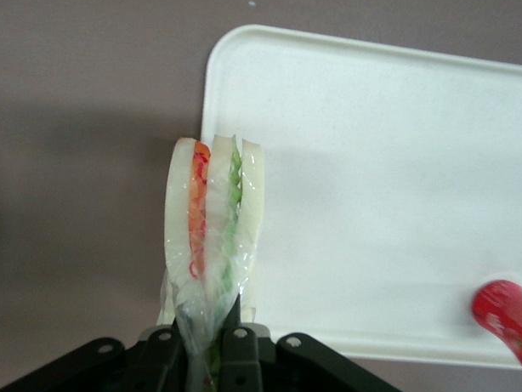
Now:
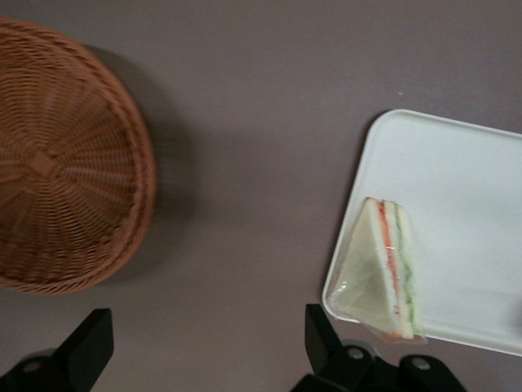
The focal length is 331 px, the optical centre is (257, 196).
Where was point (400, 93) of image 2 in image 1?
[251, 2]
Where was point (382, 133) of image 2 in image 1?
[233, 68]
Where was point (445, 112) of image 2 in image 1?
[322, 28]
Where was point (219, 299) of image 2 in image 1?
[46, 338]
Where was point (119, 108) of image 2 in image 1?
out of view
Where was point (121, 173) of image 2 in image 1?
out of view
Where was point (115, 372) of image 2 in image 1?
out of view
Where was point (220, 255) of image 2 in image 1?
[31, 275]
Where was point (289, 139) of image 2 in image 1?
[93, 90]
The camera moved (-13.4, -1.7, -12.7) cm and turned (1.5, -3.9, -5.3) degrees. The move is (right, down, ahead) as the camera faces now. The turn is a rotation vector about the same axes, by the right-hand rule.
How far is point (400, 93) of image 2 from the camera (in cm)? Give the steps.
Match in image 1: (251, 2)
Lens distortion: small
With the camera's turn undone = (251, 2) rotated by (-1.5, 3.9, 5.3) degrees = (291, 14)
Disparity in x = 291 - 400 = -109 px
Pixels from centre = 291 - 257 = 34 px
Depth = (focal length × move right - pixels from centre × move ahead) / disparity = (331 × (-13.4) - 34 × (-12.7)) / (-109) = (-4435.4 - (-431.8)) / (-109) = -4003.6 / (-109) = 36.7 cm
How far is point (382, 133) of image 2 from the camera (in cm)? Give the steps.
Match in image 1: (233, 68)
Lens distortion: small
With the camera's turn undone = (233, 68) rotated by (-1.5, 3.9, 5.3) degrees = (267, 77)
Disparity in x = 267 - 382 = -115 px
Pixels from centre = 267 - 257 = 10 px
Depth = (focal length × move right - pixels from centre × move ahead) / disparity = (331 × (-13.4) - 10 × (-12.7)) / (-115) = (-4435.4 - (-127)) / (-115) = -4308.4 / (-115) = 37.5 cm
